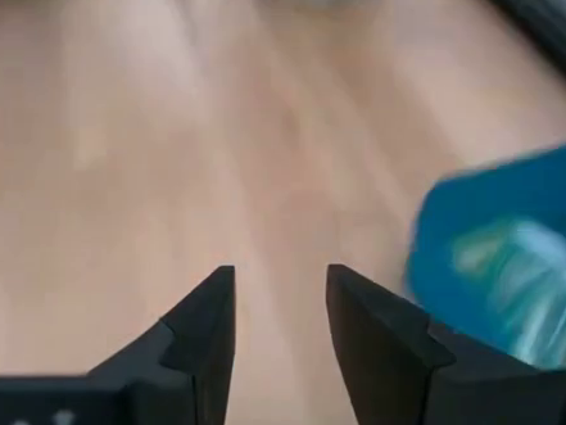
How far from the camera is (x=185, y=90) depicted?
0.308 meters

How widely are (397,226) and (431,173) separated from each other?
48mm

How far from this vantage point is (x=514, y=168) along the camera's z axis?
19.3cm

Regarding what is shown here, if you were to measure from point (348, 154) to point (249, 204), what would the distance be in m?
0.076

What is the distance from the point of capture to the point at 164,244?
240 mm

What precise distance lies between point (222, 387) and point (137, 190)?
204 millimetres

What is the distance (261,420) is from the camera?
0.632ft

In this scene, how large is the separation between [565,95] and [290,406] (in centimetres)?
29.1

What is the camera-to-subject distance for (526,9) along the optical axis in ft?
1.106

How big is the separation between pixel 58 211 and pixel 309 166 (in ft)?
0.540

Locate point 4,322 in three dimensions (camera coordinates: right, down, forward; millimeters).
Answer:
(-153, 61, 212)

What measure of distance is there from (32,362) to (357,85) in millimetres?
277

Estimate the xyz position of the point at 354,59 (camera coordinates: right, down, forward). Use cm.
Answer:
(5.6, -12.0, 32.8)

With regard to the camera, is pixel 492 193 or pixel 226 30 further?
pixel 226 30

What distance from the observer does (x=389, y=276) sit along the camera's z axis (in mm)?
234

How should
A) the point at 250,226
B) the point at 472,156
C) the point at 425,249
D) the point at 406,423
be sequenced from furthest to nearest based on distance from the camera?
the point at 472,156 > the point at 250,226 > the point at 425,249 > the point at 406,423

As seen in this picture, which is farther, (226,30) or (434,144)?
(226,30)

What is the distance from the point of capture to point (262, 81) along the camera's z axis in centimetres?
31.4

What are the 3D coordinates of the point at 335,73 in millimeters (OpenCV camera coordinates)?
(40, -106, 319)

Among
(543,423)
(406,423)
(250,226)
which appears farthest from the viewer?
(250,226)

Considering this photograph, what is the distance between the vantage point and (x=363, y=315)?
84 millimetres

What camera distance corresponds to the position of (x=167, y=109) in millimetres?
297

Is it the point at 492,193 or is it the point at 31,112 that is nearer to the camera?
the point at 492,193
